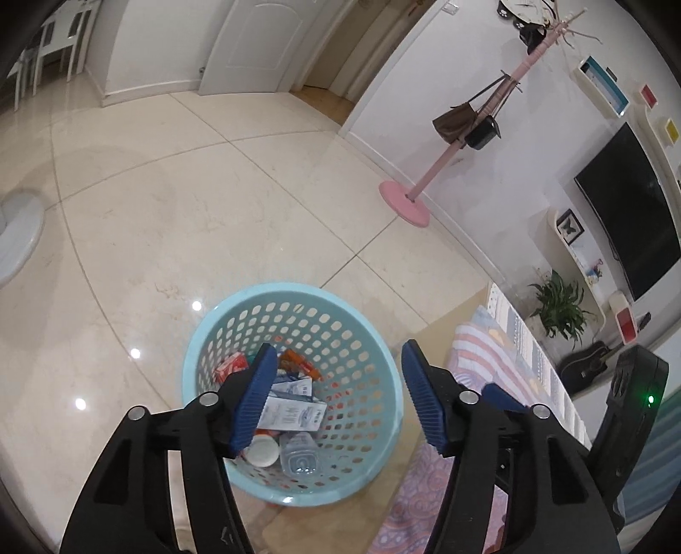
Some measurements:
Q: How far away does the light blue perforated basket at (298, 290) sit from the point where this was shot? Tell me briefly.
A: I'd say 0.336 m.
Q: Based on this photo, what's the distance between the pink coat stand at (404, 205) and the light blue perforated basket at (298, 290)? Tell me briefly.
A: The distance is about 1.251 m.
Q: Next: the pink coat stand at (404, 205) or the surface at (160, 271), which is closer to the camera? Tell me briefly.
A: It's the surface at (160, 271).
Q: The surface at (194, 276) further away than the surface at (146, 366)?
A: Yes.
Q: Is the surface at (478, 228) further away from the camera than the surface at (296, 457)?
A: Yes.
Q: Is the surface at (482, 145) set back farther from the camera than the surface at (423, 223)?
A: No.
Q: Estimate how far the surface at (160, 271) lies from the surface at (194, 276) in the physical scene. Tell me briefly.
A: roughly 0.096 m
